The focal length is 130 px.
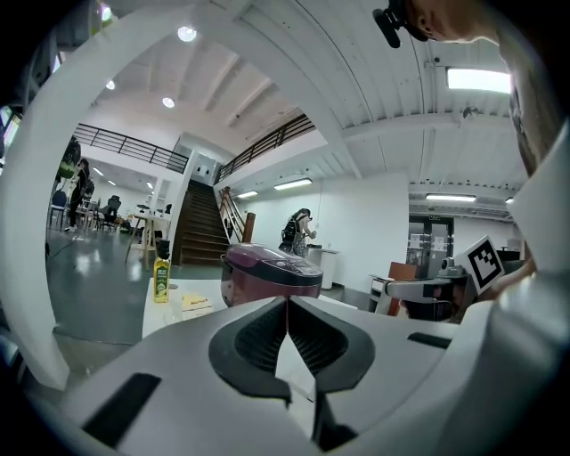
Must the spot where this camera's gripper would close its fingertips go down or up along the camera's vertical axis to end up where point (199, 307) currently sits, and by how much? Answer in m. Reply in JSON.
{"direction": "down", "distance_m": 0.161}

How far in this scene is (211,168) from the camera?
7.210m

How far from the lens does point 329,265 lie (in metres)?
2.515

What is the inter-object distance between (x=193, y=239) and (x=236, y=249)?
2.981m

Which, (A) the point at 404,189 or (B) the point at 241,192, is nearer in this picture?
(A) the point at 404,189

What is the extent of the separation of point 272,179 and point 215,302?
401.8 cm

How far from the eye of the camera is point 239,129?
6.223 meters

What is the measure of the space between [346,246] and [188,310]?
2.891 meters

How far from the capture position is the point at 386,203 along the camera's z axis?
89.39 inches

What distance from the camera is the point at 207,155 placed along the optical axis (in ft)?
21.508

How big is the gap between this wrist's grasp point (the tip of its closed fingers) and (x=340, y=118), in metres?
2.313

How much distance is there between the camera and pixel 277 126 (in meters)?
5.331

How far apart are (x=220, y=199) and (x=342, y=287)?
5181 millimetres

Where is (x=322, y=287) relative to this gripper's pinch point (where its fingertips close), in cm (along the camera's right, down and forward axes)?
(73.5, 107.8, 237.9)

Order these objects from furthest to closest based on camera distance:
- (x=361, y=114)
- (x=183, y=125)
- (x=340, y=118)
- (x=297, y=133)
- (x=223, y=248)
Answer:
(x=183, y=125)
(x=223, y=248)
(x=297, y=133)
(x=340, y=118)
(x=361, y=114)

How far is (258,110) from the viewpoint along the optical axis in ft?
16.101

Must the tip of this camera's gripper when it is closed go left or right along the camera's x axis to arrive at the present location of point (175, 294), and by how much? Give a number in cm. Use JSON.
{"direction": "left", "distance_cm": 42.3}

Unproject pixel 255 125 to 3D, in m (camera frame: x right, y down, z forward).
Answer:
(-1.532, -5.383, 5.814)

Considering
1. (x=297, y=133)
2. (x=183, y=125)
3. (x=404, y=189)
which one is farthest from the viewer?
(x=183, y=125)

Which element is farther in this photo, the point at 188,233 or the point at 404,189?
the point at 188,233

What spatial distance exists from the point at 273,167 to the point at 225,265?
9.713 ft

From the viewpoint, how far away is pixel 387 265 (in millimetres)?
2100

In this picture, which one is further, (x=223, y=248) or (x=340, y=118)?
(x=223, y=248)

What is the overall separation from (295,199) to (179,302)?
12.414ft

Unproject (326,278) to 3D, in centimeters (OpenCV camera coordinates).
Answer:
(80.7, 94.9, 249.3)

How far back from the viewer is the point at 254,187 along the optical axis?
4860 mm

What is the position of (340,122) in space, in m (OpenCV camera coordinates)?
(0.819, -1.589, 1.597)
